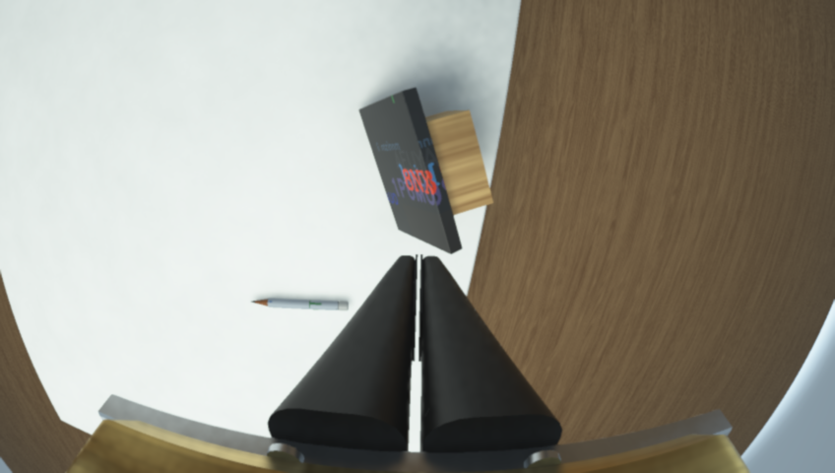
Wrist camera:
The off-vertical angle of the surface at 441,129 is 90°.
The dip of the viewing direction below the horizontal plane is 70°.
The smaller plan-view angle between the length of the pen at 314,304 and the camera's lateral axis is 3°.
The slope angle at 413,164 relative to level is 69°.
